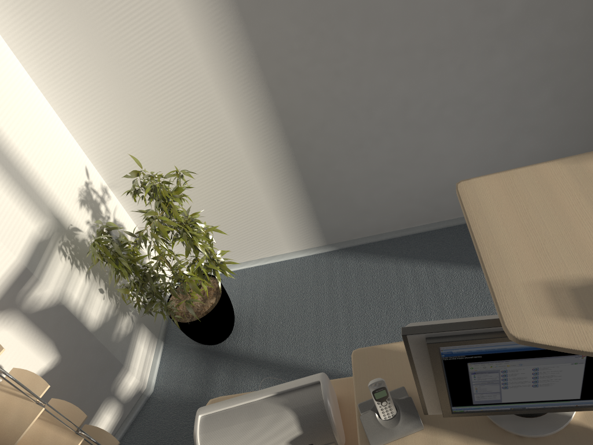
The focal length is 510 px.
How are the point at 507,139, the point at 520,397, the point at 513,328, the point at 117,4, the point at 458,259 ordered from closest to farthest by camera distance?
the point at 513,328
the point at 520,397
the point at 117,4
the point at 507,139
the point at 458,259

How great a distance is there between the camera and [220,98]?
249 centimetres

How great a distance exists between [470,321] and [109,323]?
80.6 inches

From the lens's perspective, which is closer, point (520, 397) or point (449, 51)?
point (520, 397)

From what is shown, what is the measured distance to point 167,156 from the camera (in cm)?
272

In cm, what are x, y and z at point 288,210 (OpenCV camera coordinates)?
(-5, -7, 298)

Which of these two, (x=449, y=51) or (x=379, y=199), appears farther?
(x=379, y=199)

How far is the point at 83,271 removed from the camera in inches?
98.1

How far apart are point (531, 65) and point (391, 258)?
124 centimetres

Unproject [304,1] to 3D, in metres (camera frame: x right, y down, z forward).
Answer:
(0.03, -0.93, 2.17)

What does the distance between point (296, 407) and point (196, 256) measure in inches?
49.5

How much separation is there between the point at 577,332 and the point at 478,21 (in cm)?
179

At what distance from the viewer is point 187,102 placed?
250cm

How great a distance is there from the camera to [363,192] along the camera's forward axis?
288cm

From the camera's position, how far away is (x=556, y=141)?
2.65m

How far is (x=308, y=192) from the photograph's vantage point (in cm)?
289

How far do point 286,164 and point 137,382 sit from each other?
1415 millimetres

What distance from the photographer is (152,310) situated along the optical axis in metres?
2.52

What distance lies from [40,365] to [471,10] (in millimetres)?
2415

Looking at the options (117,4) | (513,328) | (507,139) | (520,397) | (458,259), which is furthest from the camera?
(458,259)

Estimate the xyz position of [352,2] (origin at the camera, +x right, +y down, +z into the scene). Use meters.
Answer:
(0.24, -0.93, 2.17)

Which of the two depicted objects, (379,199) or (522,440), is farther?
(379,199)

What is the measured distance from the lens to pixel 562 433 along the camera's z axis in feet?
4.11
